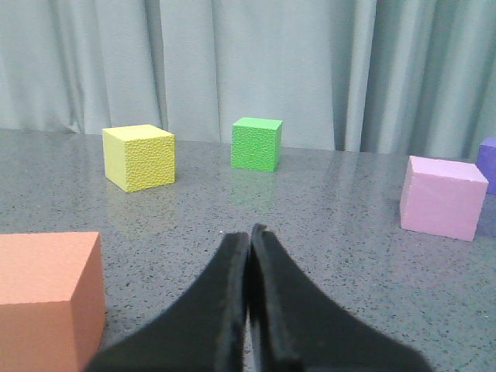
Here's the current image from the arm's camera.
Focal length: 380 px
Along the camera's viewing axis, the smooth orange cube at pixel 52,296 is 159 millimeters out.
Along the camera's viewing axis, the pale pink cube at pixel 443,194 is 351 millimeters out.
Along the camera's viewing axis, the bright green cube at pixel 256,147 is 508 millimeters out.
